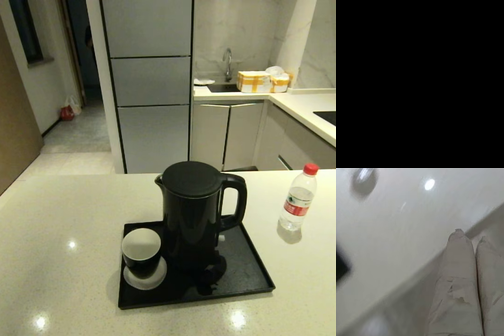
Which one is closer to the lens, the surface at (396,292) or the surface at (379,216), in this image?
the surface at (396,292)
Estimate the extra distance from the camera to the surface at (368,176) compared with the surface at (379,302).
13.0 cm
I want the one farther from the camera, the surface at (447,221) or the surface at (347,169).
the surface at (347,169)
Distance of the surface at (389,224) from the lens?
60.5 cm
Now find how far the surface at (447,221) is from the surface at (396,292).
16.1 cm
